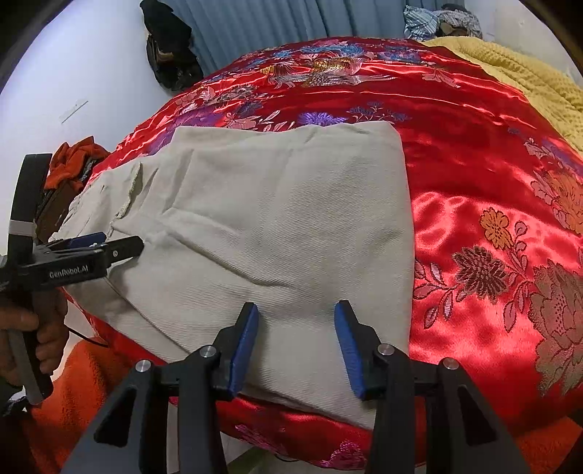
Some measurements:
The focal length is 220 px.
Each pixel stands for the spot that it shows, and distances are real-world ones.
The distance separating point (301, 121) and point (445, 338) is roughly 0.259m.
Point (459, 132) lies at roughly 0.170m from the camera.
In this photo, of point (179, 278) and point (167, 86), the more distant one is point (167, 86).
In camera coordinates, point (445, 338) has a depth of 0.091m.
